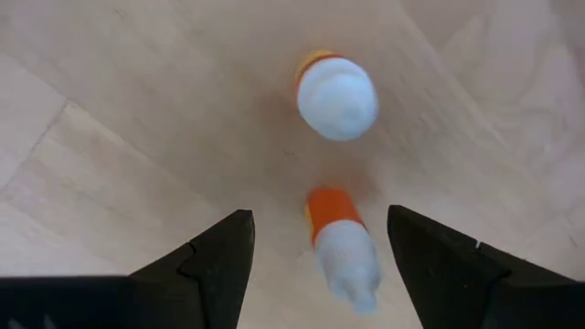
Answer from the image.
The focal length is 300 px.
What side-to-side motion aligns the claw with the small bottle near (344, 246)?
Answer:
0.005 meters to the right.
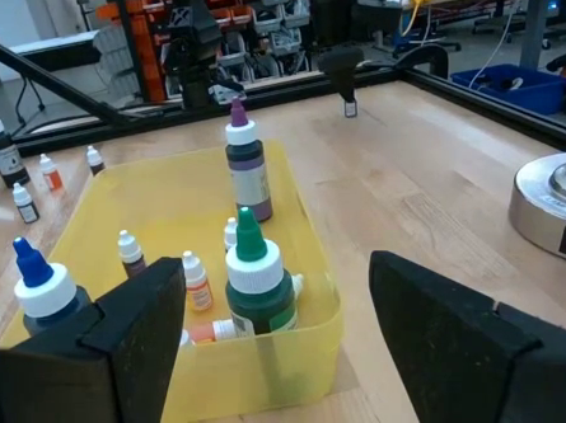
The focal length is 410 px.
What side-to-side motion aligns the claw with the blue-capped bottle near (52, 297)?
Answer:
0.105 meters to the left.
